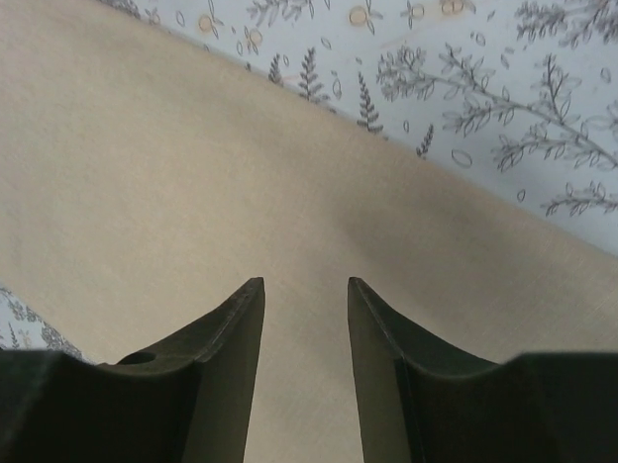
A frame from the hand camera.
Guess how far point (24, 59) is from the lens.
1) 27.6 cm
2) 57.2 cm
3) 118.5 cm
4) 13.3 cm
1
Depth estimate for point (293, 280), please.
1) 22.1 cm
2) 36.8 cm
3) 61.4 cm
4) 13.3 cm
1
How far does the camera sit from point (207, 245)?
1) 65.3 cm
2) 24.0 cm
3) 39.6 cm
2
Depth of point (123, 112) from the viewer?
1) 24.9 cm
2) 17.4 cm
1
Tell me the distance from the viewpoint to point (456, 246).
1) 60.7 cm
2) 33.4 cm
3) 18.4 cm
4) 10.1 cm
3
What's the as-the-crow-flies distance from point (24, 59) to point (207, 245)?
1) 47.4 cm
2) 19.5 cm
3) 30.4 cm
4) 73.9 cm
2
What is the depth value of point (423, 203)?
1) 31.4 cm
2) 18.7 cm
2
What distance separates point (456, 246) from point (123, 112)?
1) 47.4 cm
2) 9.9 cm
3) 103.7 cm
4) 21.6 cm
4
